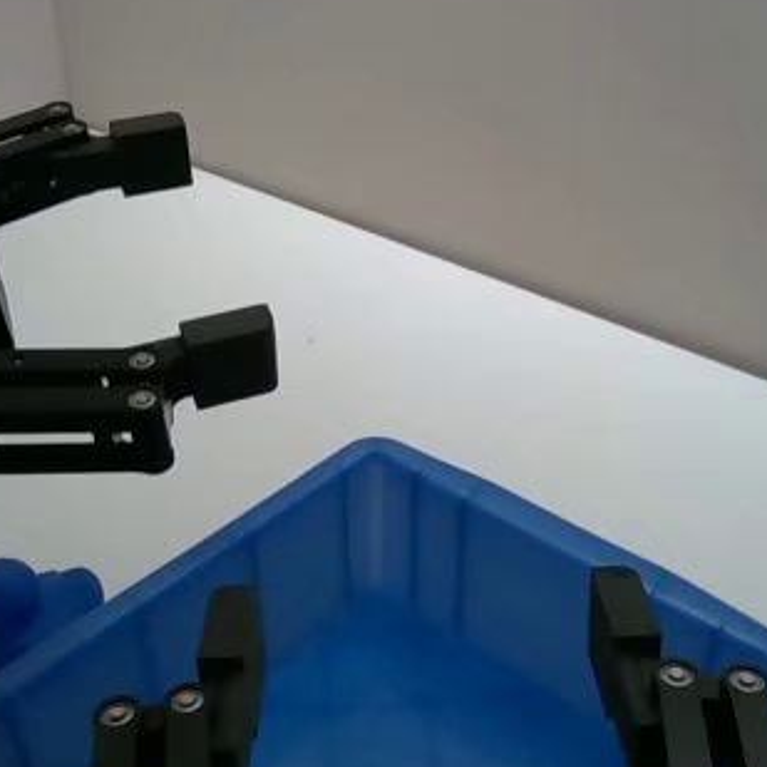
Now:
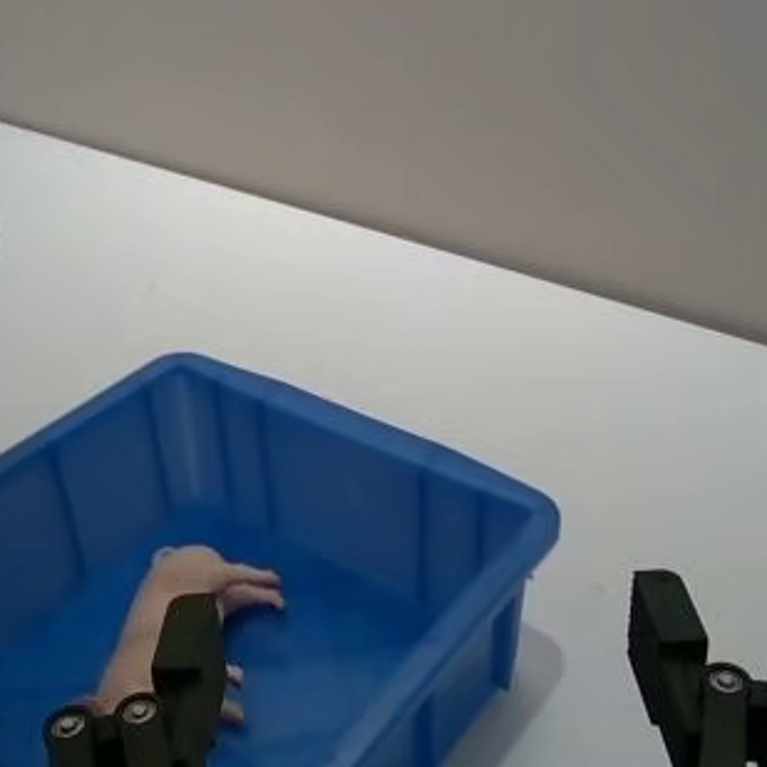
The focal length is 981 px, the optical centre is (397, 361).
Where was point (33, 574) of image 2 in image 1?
hidden
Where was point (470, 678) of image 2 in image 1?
out of view
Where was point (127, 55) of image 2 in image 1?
[291, 104]
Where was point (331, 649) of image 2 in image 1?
out of view
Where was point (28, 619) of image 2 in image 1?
hidden
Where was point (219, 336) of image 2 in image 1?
[385, 405]
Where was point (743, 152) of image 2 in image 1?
out of view
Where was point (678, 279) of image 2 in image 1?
out of view
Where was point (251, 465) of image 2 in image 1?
[443, 564]
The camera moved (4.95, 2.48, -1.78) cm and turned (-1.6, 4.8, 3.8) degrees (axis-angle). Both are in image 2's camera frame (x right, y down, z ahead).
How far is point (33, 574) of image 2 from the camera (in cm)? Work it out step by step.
In image 1: hidden, so can't triangulate
Estimated depth: about 35.8 cm
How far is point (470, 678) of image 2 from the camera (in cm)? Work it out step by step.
In image 1: out of view, so can't triangulate
Estimated depth: about 31.6 cm
